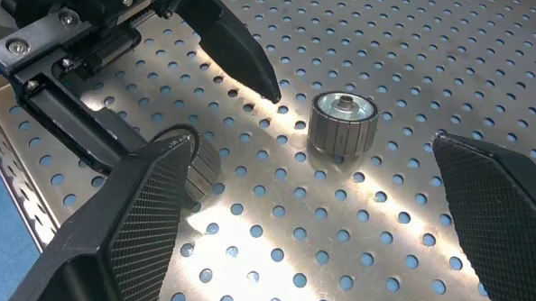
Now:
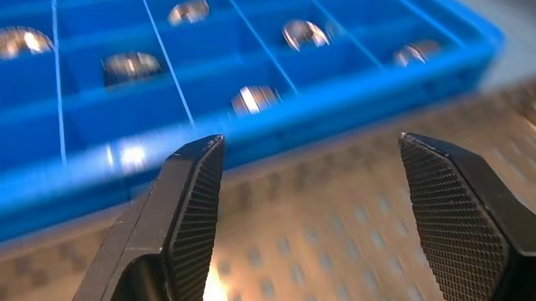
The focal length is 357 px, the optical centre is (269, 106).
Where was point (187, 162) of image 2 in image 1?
on the gripper
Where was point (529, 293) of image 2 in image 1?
on the gripper
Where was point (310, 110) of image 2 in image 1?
out of view
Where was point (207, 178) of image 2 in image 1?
on the gripper
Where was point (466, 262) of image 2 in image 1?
on the gripper
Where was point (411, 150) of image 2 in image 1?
on the gripper
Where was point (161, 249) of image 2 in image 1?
on the gripper
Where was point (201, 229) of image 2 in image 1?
on the gripper
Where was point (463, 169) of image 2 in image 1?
on the gripper
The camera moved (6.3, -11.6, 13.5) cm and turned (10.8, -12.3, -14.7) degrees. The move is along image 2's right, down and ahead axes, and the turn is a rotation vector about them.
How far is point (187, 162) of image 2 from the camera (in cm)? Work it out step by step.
Match in image 1: it moves with the camera, so can't triangulate
Depth ≈ 8.0 cm
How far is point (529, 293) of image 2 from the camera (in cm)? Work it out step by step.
Match in image 1: it moves with the camera, so can't triangulate
Depth ≈ 5.9 cm
